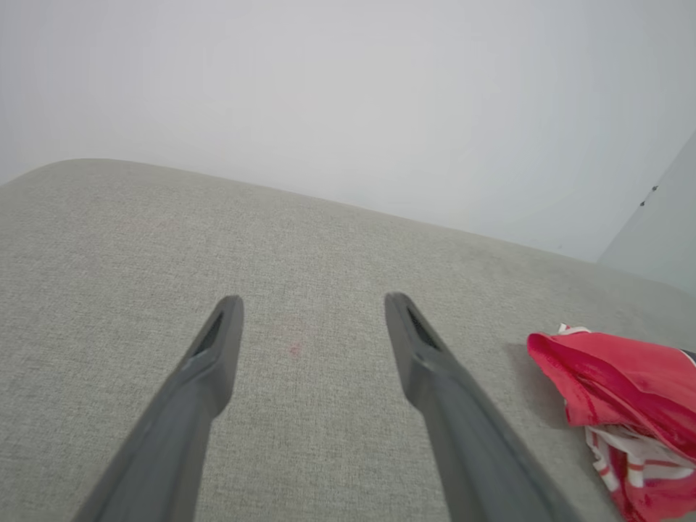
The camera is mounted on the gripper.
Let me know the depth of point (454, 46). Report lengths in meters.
0.557 meters
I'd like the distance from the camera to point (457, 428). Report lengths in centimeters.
7.0 centimeters
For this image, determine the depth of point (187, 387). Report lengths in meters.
0.070 meters
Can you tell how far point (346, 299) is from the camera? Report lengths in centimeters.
31.5 centimeters
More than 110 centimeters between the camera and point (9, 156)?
no
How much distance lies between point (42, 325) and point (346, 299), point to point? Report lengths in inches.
8.7 inches
